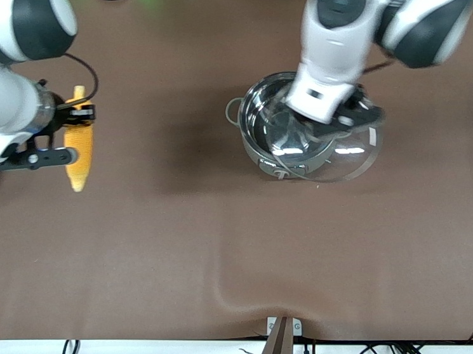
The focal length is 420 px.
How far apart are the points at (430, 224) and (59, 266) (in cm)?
91.0
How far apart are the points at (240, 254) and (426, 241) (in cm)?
45.3
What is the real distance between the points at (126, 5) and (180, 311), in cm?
88.4
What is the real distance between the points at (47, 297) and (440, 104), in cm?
110.4
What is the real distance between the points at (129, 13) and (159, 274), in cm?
76.0
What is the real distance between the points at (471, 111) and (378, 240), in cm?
43.7
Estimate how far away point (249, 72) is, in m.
1.19
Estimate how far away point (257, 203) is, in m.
1.06
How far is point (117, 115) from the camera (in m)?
1.16
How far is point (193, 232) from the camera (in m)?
1.04
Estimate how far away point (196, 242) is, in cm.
102.9
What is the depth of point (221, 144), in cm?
111.3
